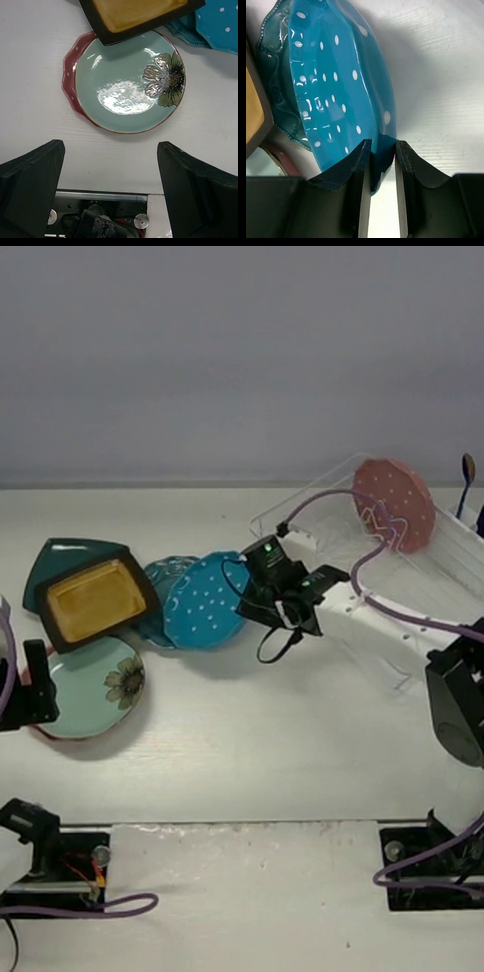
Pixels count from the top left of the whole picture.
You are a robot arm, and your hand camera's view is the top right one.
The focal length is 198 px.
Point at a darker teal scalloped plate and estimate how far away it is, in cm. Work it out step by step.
Location: (271, 83)
Endpoints: (271, 9), (286, 135)
Size in the image = √((286 − 271)² + (135 − 9)²) = 127 px
Real size ≈ 16.9 cm
Distance from the camera = focal length × real size ÷ size in the image = 198 × 16.9 ÷ 127 = 26.3 cm
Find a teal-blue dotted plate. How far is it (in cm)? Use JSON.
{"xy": [330, 83], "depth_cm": 20.0}
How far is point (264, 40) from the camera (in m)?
0.264
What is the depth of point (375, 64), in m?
0.128
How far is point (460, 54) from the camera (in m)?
0.197
